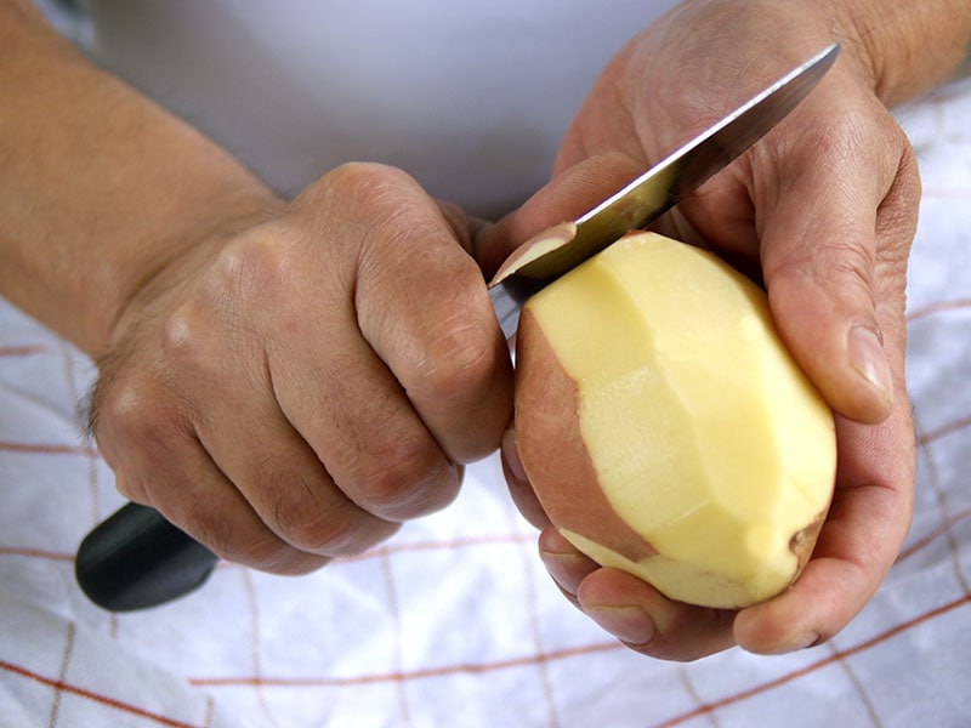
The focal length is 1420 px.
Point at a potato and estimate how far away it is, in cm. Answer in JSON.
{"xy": [671, 422], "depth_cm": 27.9}
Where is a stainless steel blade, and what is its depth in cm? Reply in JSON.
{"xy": [666, 178], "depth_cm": 30.2}
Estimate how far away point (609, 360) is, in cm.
28.6
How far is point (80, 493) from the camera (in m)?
0.438
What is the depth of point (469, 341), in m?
0.309
